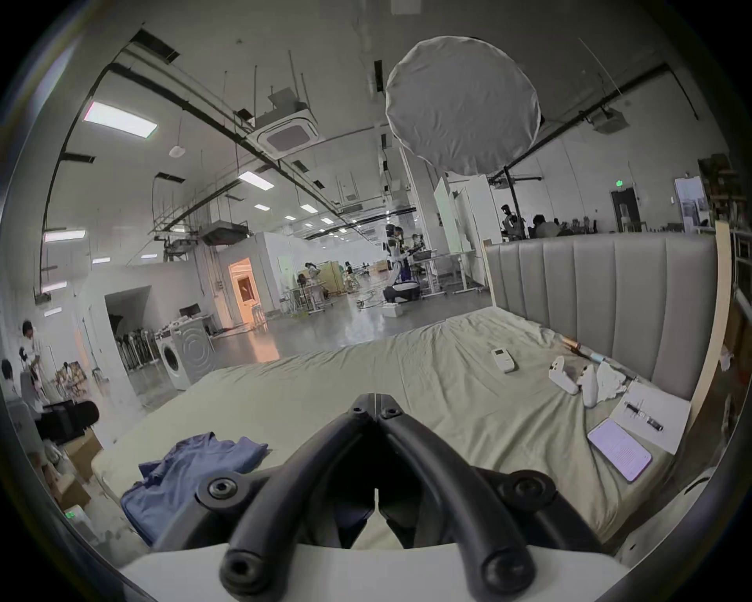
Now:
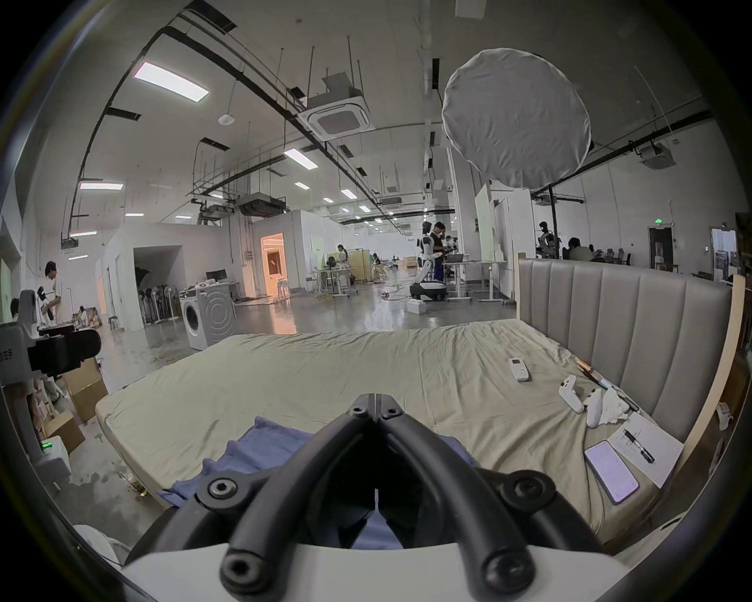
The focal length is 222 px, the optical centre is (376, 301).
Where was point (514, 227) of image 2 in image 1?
[476, 215]
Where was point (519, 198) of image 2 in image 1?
[477, 186]
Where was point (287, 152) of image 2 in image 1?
[241, 175]
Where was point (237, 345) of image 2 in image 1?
[217, 381]
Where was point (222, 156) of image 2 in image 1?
[179, 188]
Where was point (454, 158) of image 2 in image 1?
[408, 157]
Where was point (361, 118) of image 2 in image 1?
[310, 131]
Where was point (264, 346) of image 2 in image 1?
[244, 377]
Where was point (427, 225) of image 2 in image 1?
[390, 227]
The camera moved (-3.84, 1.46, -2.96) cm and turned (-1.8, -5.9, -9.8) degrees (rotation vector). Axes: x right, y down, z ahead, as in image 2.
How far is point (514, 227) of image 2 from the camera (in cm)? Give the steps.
Same point in image 1: (476, 215)
Lens distortion: too large to triangulate
Depth ≈ 284.4 cm
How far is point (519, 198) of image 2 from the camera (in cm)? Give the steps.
Same point in image 1: (477, 186)
Lens distortion: too large to triangulate
Depth ≈ 245.7 cm
